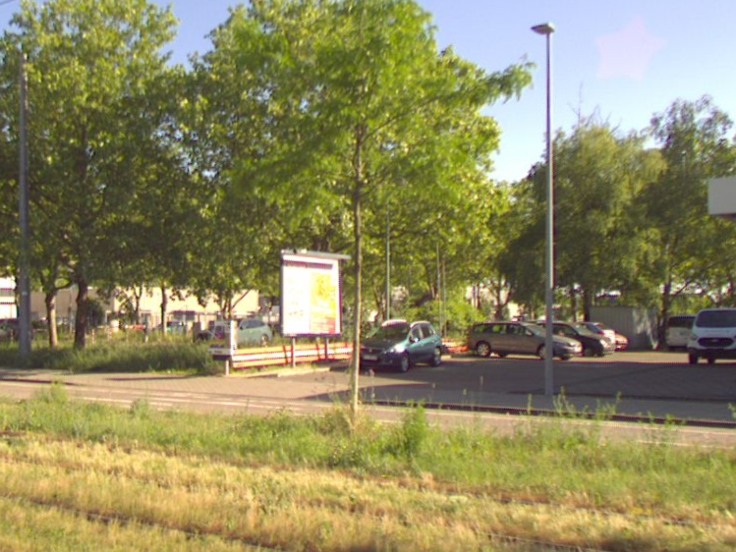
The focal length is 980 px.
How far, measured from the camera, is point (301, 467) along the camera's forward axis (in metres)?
11.1

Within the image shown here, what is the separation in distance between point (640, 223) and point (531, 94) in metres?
47.5

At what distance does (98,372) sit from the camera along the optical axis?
32.6m

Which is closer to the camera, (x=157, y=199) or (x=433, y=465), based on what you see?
(x=433, y=465)

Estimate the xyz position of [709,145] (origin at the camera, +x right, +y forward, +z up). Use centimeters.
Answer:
(1774, 5875, 676)

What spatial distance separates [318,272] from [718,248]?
1196 inches

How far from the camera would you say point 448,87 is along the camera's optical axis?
41.3 ft

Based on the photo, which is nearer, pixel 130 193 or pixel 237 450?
pixel 237 450

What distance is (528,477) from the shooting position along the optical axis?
10.2m

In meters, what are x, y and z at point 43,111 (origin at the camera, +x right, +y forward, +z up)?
(-12.51, 36.71, 6.31)

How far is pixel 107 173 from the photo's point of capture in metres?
35.9

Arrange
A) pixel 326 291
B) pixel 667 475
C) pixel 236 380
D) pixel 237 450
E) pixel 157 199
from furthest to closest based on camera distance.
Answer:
pixel 157 199, pixel 326 291, pixel 236 380, pixel 237 450, pixel 667 475

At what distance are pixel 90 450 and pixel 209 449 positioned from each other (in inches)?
64.6

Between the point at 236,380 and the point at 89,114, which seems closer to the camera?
the point at 236,380

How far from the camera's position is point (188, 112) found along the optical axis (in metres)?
34.9

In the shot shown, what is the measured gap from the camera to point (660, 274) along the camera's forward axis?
54491 mm

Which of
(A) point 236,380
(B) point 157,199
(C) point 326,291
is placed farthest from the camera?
(B) point 157,199

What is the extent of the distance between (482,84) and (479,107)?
1.19 feet

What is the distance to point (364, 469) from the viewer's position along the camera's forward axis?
1077cm

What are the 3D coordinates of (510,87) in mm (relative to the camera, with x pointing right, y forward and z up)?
(1622, 12575, 2192)

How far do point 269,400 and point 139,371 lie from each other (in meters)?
7.87

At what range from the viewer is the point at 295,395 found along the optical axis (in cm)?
2717

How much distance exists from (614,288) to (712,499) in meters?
45.7
